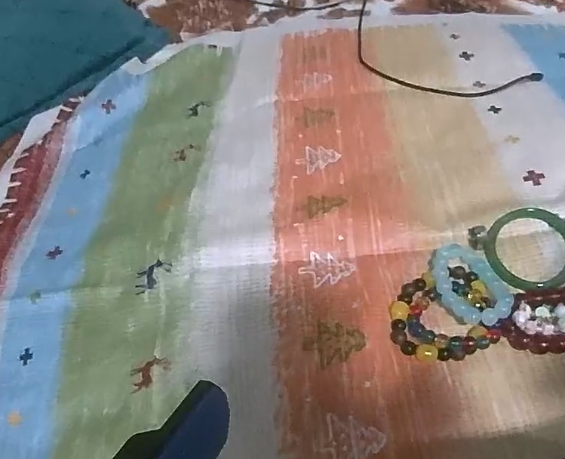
Tell me the distance from the viewpoint to the spot at pixel [402, 147]. I need it in centimetres.
42.8cm.
From this vantage point, how far off is the spot at pixel [449, 71]? I need it in centimetres.
50.6cm.
Depth reading at the spot at pixel [175, 399]? I need it in centimetres.
30.0cm.
What is the Euclidean distance between the spot at pixel [402, 147] and the spot at pixel [409, 85]? I need it in centimetres.
11.2cm.
